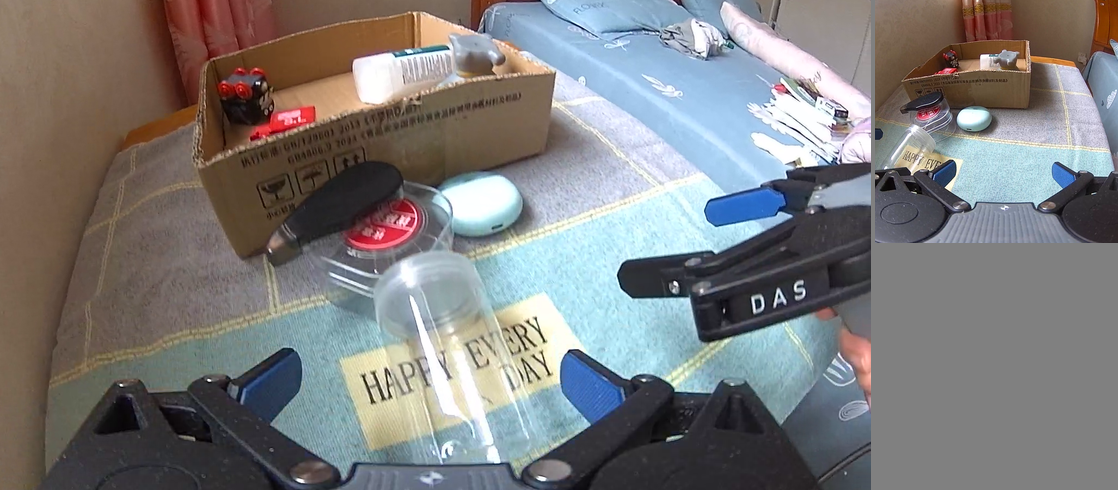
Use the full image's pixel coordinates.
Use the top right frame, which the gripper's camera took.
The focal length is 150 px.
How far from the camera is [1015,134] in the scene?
236 mm

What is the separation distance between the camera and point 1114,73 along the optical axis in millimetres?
641

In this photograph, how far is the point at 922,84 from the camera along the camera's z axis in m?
0.257

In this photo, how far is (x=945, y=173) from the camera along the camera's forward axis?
0.108 meters

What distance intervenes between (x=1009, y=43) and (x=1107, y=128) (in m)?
0.701

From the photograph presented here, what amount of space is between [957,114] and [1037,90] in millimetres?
181

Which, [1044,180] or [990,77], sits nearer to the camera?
[1044,180]

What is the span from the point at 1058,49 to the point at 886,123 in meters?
1.443

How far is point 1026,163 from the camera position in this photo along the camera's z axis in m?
0.196

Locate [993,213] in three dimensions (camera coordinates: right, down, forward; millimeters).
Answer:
(-2, 36, 51)

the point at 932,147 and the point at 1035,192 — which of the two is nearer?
the point at 1035,192

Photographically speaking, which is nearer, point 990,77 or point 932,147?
point 932,147

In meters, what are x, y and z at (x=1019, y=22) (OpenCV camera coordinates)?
(0.195, -0.915, 1.148)

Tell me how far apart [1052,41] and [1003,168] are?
138.4cm

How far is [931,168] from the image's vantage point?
0.659ft

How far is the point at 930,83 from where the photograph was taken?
0.835 ft

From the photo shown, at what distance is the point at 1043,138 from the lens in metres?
0.224

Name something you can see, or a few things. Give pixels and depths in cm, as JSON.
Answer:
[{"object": "mint case", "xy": [974, 118], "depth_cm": 23.8}, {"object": "cardboard box", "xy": [979, 88], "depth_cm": 25.3}]
